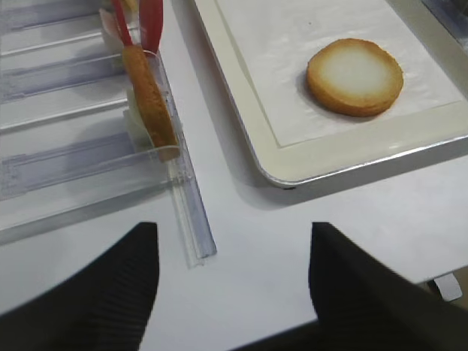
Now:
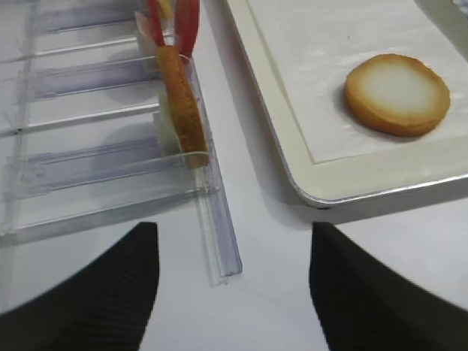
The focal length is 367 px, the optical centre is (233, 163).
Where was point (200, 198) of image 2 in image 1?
[174, 187]
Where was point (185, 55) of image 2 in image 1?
[152, 51]
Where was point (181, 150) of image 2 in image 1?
[152, 145]
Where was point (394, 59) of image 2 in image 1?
[351, 43]
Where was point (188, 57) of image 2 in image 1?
[155, 52]
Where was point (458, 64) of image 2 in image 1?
[412, 44]
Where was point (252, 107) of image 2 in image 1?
[219, 97]
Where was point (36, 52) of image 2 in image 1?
[1, 53]
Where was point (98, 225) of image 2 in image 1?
[77, 220]
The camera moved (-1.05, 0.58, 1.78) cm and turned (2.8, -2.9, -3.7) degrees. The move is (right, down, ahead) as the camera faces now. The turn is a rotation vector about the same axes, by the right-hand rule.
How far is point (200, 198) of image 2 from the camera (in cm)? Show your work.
Match in image 1: (174, 187)
Lens distortion: small
Without the rotation = (174, 187) rotated by (-2.8, 2.9, 3.7) degrees = (191, 202)
Shift in x = 191 - 200 = -9 px, too small to triangulate
Depth by eye ≈ 31.6 cm
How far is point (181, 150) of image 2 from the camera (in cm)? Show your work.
Match in image 1: (152, 145)
Lens distortion: small
Without the rotation = (152, 145) rotated by (-2.8, 2.9, 3.7) degrees = (172, 158)
Shift in x = 172 - 181 = -9 px, too small to triangulate
Depth by eye ≈ 27.8 cm
